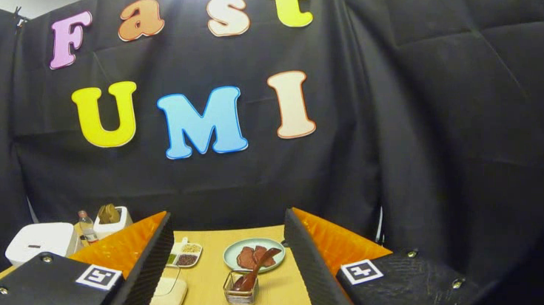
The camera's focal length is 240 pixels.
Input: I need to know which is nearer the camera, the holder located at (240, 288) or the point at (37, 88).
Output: The holder located at (240, 288).
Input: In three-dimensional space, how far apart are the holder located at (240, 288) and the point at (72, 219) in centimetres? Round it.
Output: 106 centimeters.
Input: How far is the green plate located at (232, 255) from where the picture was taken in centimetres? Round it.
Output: 72 centimeters.
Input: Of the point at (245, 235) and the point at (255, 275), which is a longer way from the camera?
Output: The point at (245, 235).
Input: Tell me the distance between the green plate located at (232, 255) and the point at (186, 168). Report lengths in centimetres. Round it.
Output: 45 centimeters.
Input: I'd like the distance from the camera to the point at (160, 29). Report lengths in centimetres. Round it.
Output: 82 centimeters.
